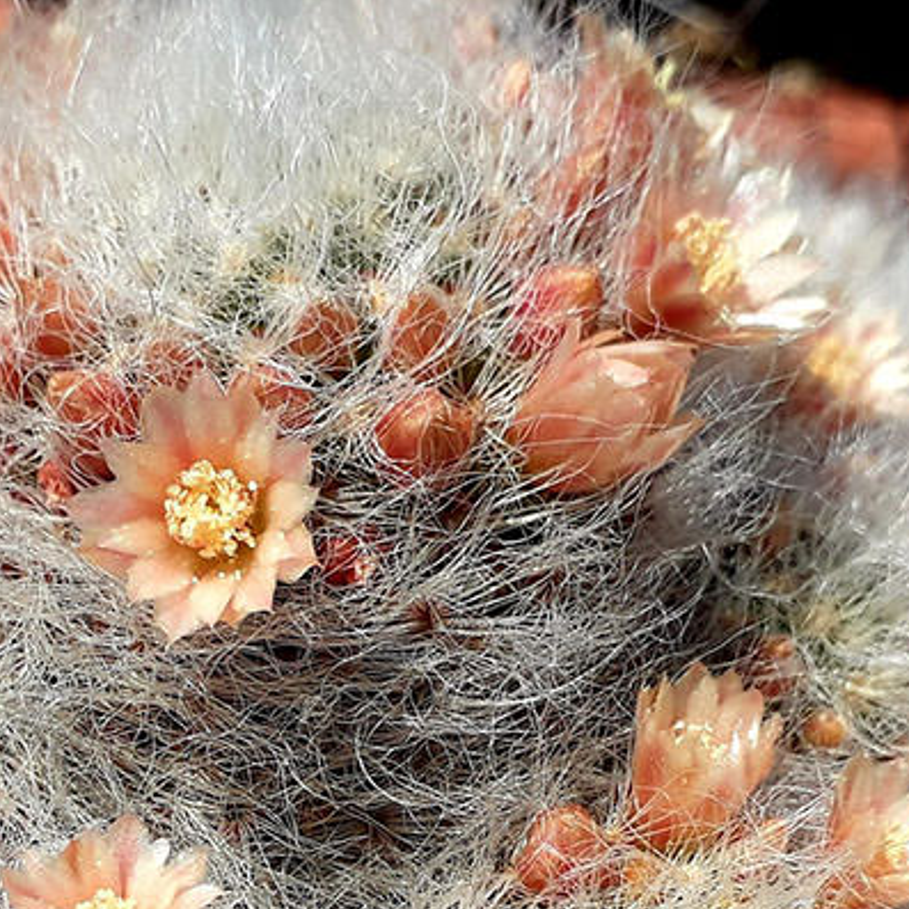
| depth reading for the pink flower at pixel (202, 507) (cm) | 13 |
